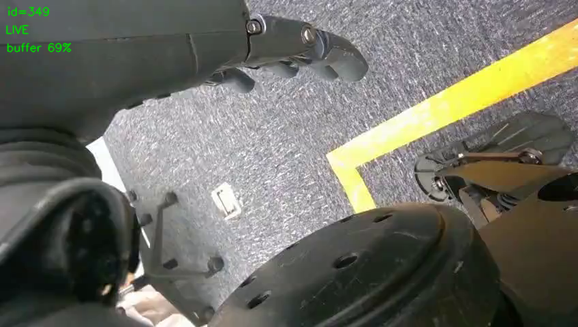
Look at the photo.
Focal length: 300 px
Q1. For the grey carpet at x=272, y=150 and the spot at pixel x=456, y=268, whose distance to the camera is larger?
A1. the grey carpet at x=272, y=150

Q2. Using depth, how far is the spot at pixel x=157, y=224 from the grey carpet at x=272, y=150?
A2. 13.9 inches

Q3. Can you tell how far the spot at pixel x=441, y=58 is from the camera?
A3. 15.3 inches

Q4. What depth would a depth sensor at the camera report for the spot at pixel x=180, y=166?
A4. 24.8 inches

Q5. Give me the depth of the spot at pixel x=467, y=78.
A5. 14.9 inches

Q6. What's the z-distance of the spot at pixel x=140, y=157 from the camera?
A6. 26.9 inches

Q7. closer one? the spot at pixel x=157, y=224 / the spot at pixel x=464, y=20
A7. the spot at pixel x=464, y=20

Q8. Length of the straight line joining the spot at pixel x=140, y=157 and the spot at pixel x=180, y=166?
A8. 5.0 inches

